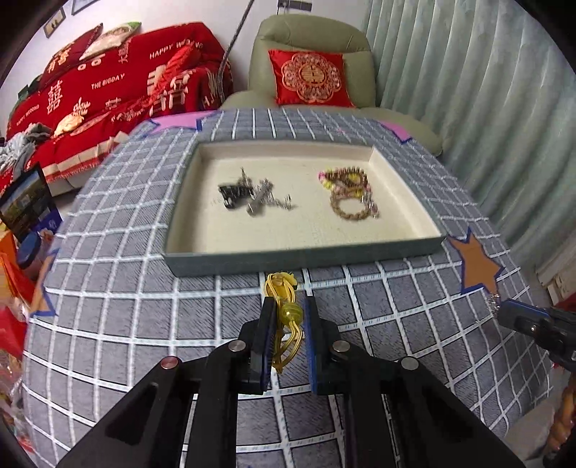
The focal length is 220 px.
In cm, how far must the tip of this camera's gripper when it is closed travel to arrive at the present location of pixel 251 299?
6.1

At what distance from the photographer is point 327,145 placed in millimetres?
325

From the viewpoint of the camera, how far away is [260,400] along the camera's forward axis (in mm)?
130

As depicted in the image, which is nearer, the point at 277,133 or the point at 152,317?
the point at 152,317

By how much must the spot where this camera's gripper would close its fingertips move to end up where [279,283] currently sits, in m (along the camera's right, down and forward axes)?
(-0.007, -0.012, 0.006)

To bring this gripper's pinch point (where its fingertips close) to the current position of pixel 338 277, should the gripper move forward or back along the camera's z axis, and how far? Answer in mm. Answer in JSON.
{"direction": "forward", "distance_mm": 72}

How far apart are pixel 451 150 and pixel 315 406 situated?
1107 mm

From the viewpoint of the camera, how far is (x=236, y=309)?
17.4 cm

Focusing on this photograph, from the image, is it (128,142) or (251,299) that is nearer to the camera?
(251,299)

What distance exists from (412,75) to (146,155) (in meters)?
1.34

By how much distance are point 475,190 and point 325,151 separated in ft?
2.53

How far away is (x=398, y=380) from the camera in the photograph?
6.1cm

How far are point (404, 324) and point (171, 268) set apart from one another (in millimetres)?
215

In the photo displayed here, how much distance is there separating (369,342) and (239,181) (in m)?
0.23

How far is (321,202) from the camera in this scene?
10.38 inches

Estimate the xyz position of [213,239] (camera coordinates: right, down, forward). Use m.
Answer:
(-0.077, -0.007, 0.213)

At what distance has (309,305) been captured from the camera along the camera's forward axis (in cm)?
11.0

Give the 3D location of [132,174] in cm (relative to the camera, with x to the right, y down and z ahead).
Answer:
(-25.5, -11.6, 27.8)

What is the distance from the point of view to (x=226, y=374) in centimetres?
6.3

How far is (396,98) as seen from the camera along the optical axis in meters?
1.02

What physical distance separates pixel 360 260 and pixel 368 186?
13.4 centimetres

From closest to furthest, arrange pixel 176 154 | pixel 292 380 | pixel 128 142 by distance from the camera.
pixel 292 380
pixel 176 154
pixel 128 142

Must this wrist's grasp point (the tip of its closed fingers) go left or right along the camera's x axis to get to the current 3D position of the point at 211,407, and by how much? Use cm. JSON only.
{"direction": "left", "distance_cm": 2.2}

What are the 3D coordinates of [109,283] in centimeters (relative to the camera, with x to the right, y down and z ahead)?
(-18.2, 3.8, 16.5)

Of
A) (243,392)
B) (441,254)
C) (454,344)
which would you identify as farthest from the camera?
(441,254)

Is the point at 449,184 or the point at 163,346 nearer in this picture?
the point at 163,346

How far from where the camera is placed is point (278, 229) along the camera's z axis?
0.23 m
